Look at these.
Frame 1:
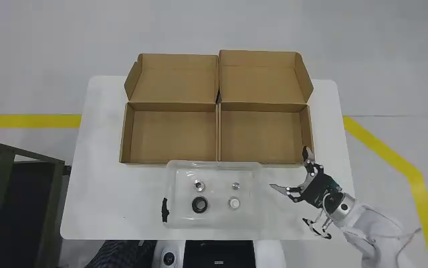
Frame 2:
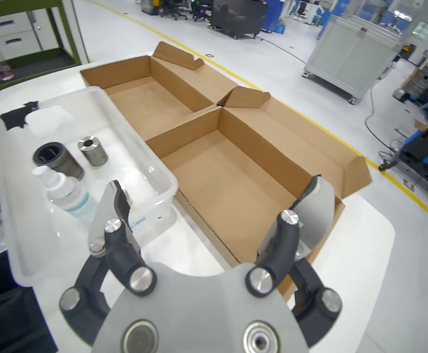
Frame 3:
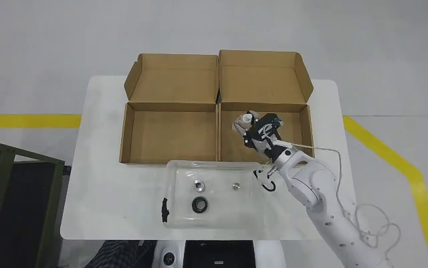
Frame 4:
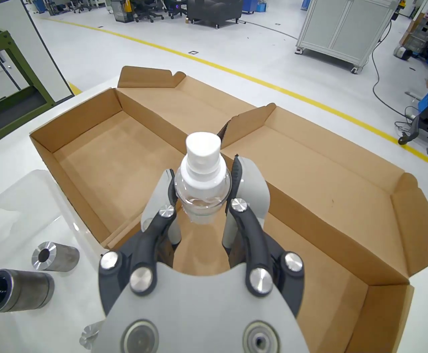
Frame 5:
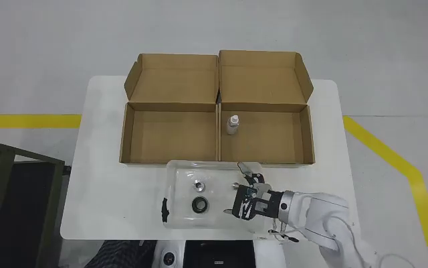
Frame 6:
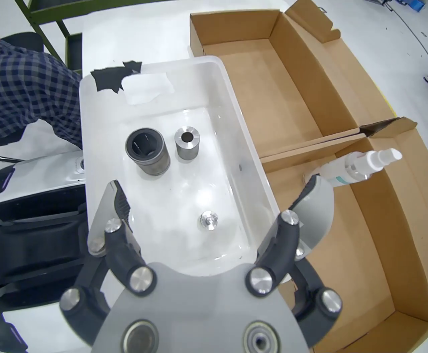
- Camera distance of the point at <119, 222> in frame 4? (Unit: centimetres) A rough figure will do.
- roughly 28 cm
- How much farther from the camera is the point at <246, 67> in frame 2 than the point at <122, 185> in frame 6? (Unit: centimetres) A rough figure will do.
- 202 cm
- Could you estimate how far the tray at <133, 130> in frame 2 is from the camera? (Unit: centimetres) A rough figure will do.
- roughly 27 cm
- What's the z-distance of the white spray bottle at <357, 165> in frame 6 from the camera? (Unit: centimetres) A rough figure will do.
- roughly 18 cm
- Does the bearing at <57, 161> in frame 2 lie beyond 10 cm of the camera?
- yes
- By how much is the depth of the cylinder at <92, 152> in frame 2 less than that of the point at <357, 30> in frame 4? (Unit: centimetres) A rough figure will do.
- 141 cm
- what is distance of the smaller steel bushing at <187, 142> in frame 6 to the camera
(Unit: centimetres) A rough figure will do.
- roughly 25 cm
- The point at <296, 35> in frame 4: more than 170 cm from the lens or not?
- yes
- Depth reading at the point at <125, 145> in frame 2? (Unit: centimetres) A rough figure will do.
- roughly 36 cm
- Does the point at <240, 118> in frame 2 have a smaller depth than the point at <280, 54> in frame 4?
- yes
